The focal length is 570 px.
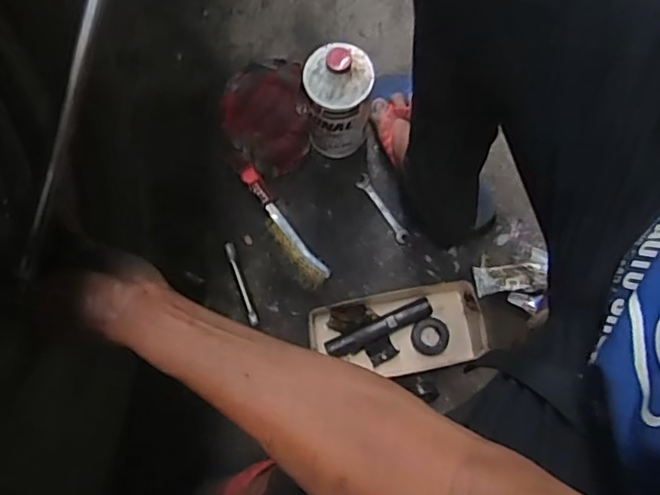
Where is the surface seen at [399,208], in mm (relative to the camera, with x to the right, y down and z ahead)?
(101, -57, 839)

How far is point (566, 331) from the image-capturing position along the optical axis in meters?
0.48

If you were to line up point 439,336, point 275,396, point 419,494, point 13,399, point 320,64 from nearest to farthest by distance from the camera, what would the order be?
point 419,494, point 275,396, point 13,399, point 320,64, point 439,336

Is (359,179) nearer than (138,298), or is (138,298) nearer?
(138,298)

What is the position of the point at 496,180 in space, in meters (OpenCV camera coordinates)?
(0.245, -0.099, 0.850)

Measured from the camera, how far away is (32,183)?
0.53 m

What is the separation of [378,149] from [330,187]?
0.09m

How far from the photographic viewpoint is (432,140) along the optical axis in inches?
26.49

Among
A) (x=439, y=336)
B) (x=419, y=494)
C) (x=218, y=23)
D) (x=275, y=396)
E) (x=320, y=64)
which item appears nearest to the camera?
(x=419, y=494)

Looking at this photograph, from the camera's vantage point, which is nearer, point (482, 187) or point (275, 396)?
point (275, 396)

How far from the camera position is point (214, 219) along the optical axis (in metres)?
0.81

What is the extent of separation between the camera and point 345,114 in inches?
27.87

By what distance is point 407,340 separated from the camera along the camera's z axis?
801 millimetres

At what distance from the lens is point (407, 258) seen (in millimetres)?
829

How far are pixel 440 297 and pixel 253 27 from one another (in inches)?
20.20

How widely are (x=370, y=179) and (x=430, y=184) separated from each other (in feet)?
0.48

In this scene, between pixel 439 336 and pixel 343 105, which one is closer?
pixel 343 105

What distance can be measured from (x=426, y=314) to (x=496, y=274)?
0.379 ft

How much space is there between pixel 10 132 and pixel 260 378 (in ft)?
1.13

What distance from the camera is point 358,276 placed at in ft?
2.71

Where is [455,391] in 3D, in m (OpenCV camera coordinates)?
(0.174, 0.199, 0.788)

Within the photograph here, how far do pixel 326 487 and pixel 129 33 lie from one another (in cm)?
77.8

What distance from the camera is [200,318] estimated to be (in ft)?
1.28
